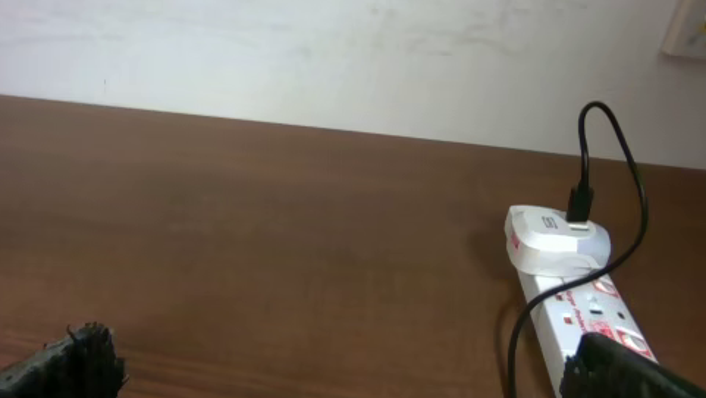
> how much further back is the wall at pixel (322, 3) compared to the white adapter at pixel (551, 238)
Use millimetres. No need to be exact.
199 mm
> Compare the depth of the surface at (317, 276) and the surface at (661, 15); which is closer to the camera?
the surface at (317, 276)
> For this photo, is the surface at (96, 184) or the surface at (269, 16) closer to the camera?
the surface at (96, 184)
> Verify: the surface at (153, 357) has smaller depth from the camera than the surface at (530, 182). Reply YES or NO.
YES
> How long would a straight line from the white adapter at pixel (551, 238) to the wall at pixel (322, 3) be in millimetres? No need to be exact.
371 mm
